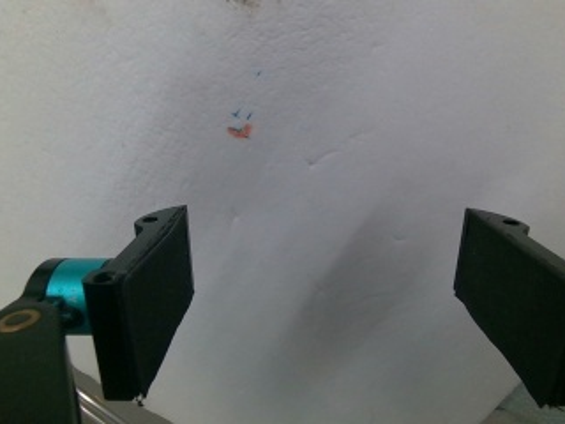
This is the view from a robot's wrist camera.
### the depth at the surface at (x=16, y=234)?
176 millimetres

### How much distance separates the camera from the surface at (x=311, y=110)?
144 millimetres

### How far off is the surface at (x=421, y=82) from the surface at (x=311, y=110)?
40 millimetres

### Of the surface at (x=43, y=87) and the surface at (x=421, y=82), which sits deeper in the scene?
The surface at (x=43, y=87)

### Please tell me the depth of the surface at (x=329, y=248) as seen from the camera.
155 millimetres

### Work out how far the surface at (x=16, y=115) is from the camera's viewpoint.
163 millimetres

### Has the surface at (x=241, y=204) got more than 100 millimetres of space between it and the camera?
Yes

